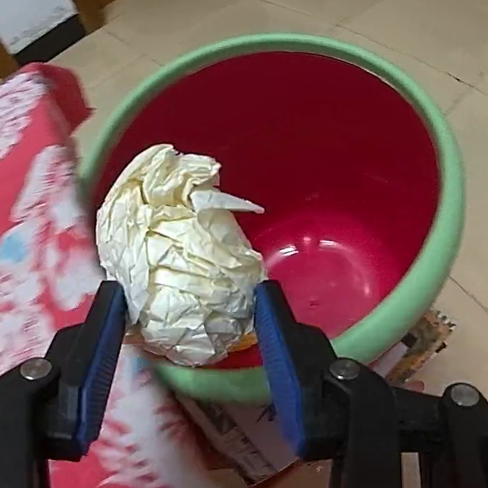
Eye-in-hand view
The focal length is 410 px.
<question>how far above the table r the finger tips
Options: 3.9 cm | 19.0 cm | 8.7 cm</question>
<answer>3.9 cm</answer>
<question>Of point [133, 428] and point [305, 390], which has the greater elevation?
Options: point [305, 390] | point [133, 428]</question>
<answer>point [305, 390]</answer>
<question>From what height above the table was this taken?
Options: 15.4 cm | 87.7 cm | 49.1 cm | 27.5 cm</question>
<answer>15.4 cm</answer>
